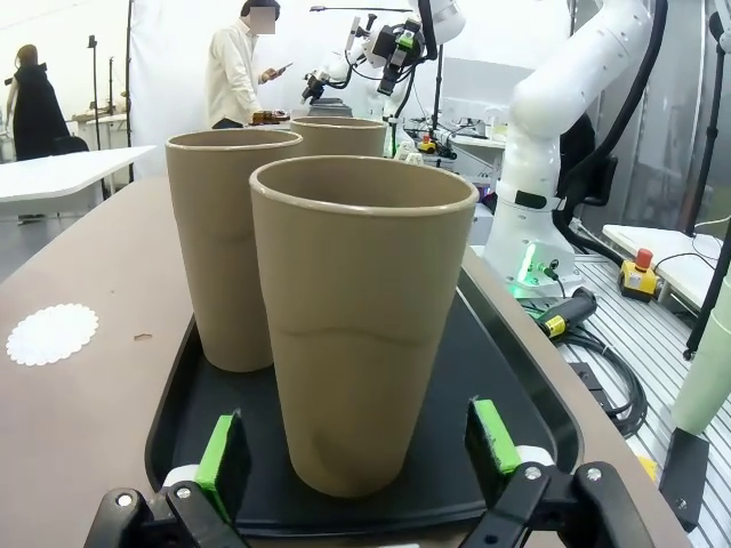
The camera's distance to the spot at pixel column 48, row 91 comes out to 2556 millimetres.
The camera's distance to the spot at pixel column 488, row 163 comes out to 2302 millimetres.
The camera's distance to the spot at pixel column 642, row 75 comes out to 505 millimetres.
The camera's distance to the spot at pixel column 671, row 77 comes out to 2208 millimetres.
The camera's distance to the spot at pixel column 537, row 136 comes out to 655 millimetres.
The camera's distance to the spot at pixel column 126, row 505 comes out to 80 millimetres.
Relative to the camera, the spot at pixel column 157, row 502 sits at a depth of 89 millimetres.
